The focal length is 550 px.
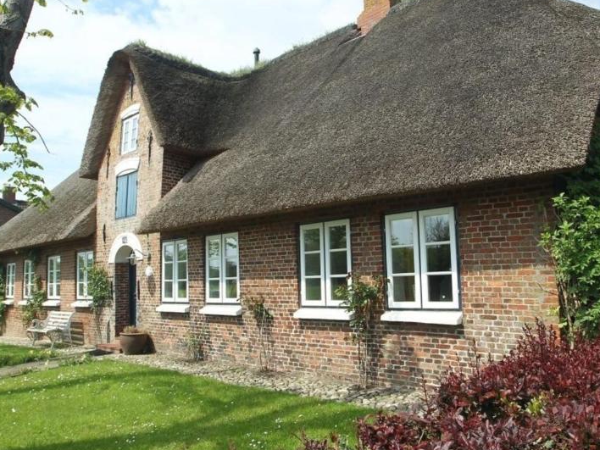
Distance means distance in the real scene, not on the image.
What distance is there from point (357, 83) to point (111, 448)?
24.9 feet

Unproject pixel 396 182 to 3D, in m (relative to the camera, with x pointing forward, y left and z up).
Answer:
(7.32, -1.30, 0.57)

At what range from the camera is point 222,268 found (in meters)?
11.5

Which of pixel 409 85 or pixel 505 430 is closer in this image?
pixel 505 430

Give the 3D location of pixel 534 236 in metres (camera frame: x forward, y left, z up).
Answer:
(6.76, -2.97, -0.15)

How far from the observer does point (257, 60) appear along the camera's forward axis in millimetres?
20020

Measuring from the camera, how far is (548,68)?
7.29 m

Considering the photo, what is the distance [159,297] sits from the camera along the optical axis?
1353 cm

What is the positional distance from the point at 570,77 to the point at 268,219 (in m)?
5.63

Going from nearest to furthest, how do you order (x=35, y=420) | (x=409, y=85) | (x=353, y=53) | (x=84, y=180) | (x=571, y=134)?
(x=571, y=134) < (x=35, y=420) < (x=409, y=85) < (x=353, y=53) < (x=84, y=180)

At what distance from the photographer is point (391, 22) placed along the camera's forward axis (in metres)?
12.3

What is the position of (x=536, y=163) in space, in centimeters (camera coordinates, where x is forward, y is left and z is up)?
(609, -271, 71)

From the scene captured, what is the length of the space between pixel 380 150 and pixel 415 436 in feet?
19.1

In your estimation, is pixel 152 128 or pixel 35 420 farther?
pixel 152 128

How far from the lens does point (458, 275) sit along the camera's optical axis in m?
7.48

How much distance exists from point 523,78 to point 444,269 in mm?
2873

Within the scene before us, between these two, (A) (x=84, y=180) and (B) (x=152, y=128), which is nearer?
(B) (x=152, y=128)

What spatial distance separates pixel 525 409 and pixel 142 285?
12.2 meters

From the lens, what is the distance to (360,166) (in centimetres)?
811

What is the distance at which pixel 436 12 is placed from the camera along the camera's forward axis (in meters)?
10.9

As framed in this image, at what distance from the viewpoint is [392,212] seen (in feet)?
27.0

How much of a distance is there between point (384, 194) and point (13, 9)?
4.94 metres

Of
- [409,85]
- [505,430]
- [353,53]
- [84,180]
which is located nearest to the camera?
[505,430]
